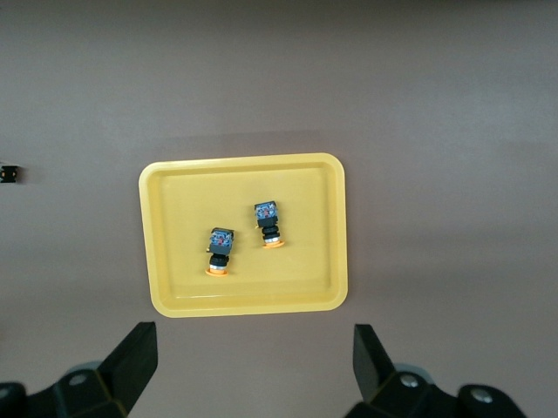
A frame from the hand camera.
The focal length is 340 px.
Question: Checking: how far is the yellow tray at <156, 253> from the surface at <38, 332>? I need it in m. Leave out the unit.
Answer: 0.275

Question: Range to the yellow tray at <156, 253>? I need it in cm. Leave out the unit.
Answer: 57.7

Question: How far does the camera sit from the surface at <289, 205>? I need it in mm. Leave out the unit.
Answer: 579

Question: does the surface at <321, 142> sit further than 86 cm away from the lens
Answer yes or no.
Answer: No

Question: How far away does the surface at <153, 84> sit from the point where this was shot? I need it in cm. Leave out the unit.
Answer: 55.7

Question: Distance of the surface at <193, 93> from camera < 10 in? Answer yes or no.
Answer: No

